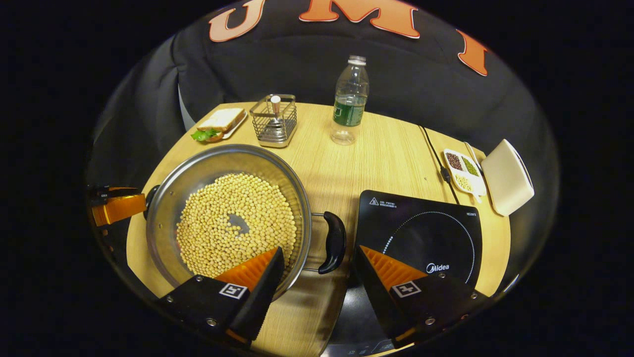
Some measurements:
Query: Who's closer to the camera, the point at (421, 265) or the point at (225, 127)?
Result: point at (421, 265)
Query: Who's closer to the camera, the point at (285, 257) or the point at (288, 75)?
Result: point at (285, 257)
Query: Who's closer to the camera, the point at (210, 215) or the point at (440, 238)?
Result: point at (440, 238)
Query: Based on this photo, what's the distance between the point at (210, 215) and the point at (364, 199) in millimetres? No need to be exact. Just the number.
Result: 234
